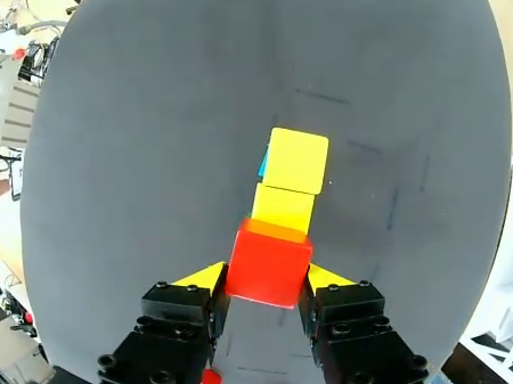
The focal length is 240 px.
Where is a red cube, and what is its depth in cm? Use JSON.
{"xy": [270, 254], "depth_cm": 8.9}
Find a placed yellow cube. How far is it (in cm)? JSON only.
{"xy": [295, 154], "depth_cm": 12.1}
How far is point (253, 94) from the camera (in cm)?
20.7
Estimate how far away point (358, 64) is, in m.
0.209
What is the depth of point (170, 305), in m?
0.066
